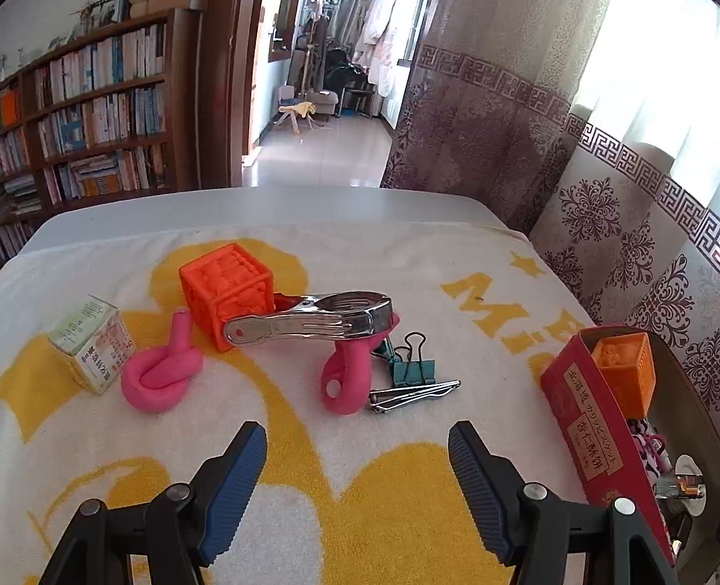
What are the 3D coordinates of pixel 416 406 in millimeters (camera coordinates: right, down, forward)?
(40, 78, 216)

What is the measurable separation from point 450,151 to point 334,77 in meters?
3.860

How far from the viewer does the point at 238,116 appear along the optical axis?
1.291 meters

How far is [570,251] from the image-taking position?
527 millimetres

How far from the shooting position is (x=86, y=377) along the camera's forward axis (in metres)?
0.160

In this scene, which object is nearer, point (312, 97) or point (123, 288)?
point (123, 288)

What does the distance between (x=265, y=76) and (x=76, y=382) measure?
3043 mm

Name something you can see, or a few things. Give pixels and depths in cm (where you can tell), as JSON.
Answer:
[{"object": "bookshelf", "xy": [59, 135]}, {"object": "teal binder clip", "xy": [410, 368], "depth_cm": 22.7}, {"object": "metal clip", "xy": [310, 319], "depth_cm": 20.5}, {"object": "small box", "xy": [92, 341], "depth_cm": 16.2}, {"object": "yellow-and-white towel", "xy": [353, 552], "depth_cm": 13.4}, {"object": "orange cube", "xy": [225, 293], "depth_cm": 20.3}]

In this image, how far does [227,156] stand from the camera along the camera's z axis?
1.288 metres

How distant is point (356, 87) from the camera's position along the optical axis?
3.688 m

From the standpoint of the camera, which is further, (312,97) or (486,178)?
(312,97)

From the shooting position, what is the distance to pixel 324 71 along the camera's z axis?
3199 millimetres

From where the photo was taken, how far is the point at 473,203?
1.795ft

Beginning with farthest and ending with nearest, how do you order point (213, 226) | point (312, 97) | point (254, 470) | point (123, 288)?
point (312, 97)
point (213, 226)
point (123, 288)
point (254, 470)

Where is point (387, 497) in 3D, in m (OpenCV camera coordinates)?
(0.016, 0.117, 0.163)

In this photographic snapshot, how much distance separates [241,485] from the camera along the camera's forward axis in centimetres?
7.9

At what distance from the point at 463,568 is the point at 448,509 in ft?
0.130

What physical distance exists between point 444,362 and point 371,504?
0.128 meters
